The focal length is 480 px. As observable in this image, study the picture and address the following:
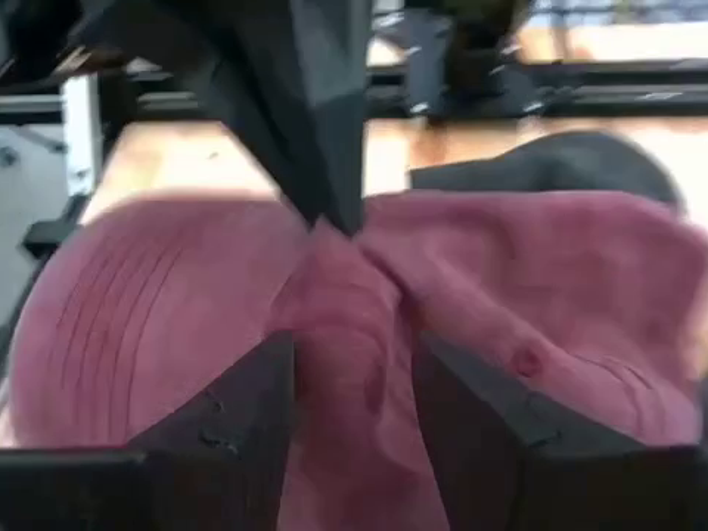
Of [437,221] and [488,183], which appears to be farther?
[488,183]

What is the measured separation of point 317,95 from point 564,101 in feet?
1.551

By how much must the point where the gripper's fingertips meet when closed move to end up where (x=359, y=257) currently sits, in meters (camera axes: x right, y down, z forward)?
(0.001, -0.021, 0.006)

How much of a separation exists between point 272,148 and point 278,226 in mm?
22

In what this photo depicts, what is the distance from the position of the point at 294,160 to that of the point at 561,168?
1.068 ft

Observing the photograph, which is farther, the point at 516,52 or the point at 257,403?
the point at 516,52

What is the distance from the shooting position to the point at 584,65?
21.15 inches

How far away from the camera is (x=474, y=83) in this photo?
0.478 meters

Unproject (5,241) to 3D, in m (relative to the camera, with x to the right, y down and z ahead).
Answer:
(-1.193, -0.084, 1.518)

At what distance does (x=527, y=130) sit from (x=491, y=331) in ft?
1.416

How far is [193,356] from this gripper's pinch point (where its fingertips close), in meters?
0.041

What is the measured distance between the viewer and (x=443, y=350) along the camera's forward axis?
95 mm

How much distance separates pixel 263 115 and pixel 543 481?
9.2 centimetres

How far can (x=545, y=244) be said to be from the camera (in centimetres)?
13.1

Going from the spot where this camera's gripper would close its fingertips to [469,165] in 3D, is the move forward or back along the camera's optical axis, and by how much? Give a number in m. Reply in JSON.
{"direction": "forward", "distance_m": 0.276}

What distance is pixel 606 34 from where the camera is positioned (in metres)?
0.583

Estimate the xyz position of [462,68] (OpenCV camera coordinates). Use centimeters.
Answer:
(10.3, -19.0, 47.1)

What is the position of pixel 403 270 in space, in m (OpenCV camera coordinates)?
(0.011, 0.001, 0.116)

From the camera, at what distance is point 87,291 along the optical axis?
0.407ft

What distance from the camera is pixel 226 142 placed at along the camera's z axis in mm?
480

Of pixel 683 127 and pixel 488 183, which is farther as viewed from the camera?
pixel 683 127

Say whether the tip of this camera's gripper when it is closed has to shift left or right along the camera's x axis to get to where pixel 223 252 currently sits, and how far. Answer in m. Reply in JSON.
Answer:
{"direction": "left", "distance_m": 0.035}

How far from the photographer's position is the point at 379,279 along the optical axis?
0.113 m

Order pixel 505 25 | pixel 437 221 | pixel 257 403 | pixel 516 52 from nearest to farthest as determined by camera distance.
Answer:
pixel 257 403
pixel 437 221
pixel 505 25
pixel 516 52

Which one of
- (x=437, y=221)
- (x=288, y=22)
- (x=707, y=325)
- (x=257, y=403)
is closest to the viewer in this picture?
(x=257, y=403)

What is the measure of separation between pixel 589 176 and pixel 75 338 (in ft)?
1.224

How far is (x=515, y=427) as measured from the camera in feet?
0.218
